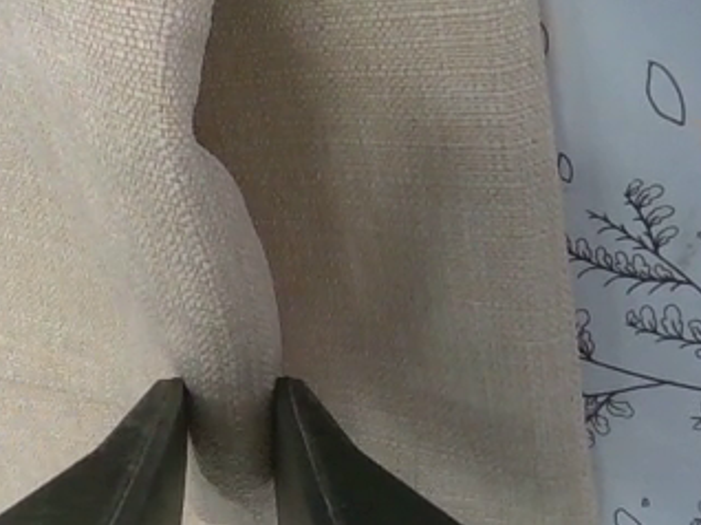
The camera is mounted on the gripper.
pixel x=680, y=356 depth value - 14.6 cm
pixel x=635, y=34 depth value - 13.1 cm
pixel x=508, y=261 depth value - 14.4 cm
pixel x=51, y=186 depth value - 16.8 cm
